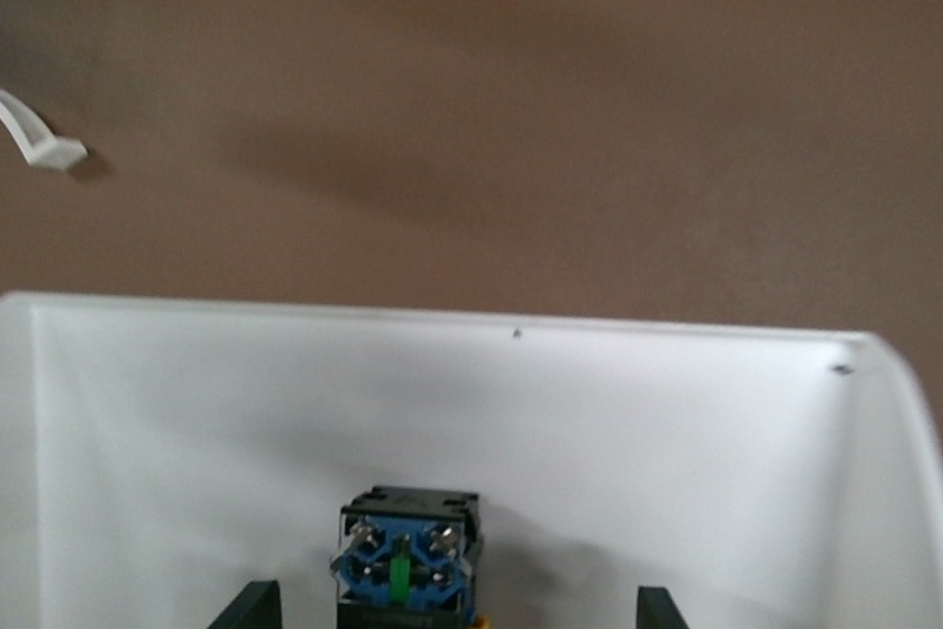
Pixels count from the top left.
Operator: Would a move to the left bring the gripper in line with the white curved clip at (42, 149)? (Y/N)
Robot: Y.
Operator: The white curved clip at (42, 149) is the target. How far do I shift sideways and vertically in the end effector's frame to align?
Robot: Left by 0.280 m; up by 0.178 m.
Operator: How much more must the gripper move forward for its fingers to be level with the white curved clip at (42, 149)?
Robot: About 0.241 m.
